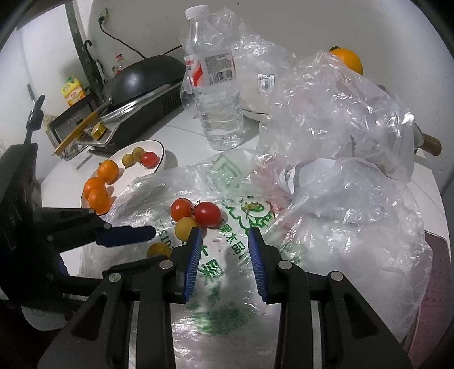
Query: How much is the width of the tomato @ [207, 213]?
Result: Approximately 2.8 cm
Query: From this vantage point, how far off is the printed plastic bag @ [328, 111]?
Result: Approximately 11.2 cm
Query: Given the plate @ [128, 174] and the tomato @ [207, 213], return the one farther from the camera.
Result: The plate
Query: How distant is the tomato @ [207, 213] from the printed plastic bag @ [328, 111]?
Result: Approximately 14.4 cm
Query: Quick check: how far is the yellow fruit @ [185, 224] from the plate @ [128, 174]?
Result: Approximately 18.5 cm
